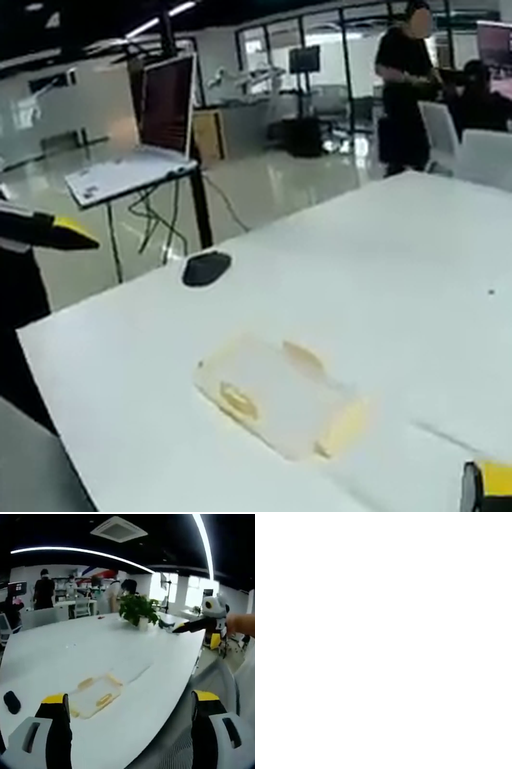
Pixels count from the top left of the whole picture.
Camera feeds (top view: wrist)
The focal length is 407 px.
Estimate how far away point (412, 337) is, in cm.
47.2
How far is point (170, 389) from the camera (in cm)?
45.3
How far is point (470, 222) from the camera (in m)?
0.770
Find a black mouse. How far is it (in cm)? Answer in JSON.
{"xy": [207, 268], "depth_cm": 69.7}
